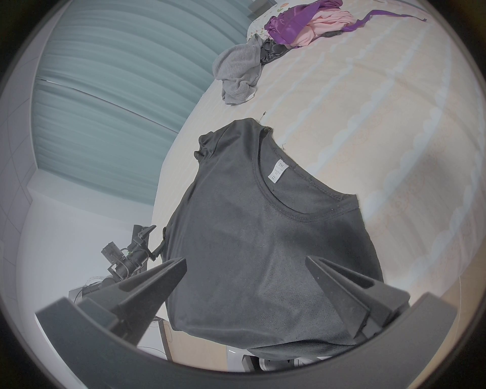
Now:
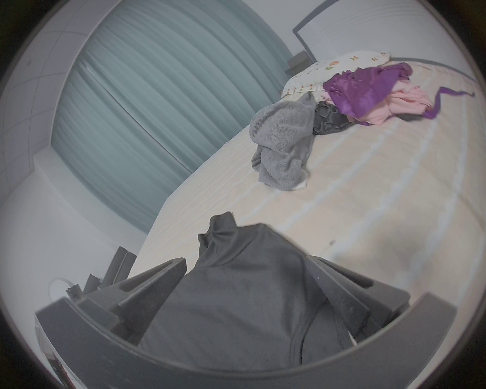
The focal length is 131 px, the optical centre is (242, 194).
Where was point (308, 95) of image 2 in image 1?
[255, 37]
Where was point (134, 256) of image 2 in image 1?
[150, 228]
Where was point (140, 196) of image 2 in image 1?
[138, 171]
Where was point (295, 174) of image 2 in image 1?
[243, 89]
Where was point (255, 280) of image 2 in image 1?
[227, 149]
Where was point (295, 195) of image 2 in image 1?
[247, 102]
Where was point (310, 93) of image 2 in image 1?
[256, 35]
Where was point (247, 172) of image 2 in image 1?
[220, 105]
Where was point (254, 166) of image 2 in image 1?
[224, 98]
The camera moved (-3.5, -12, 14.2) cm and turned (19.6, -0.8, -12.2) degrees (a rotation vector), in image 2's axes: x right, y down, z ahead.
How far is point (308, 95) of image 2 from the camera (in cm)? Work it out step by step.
Same point in image 1: (255, 37)
Lens distortion: too large to triangulate
Estimated depth ≈ 28.9 cm
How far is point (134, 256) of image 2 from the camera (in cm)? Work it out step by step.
Same point in image 1: (150, 228)
Lens distortion: too large to triangulate
Estimated depth ≈ 167.1 cm
